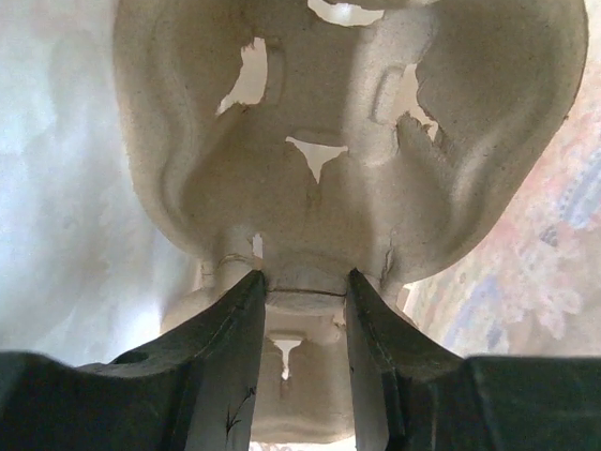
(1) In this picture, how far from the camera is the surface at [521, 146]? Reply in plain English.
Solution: About 10.3 centimeters.
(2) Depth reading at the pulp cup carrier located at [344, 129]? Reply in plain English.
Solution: 13.6 centimeters or so.
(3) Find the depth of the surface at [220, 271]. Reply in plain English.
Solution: Roughly 14.0 centimeters from the viewpoint.
